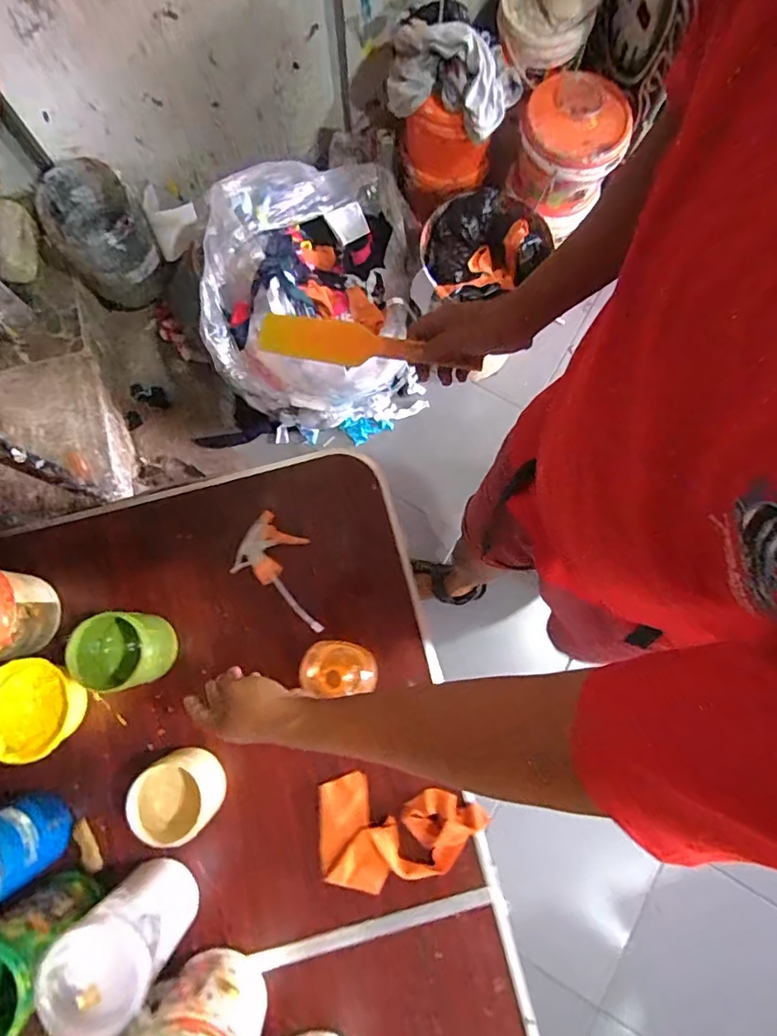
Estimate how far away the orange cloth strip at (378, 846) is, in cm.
64.3
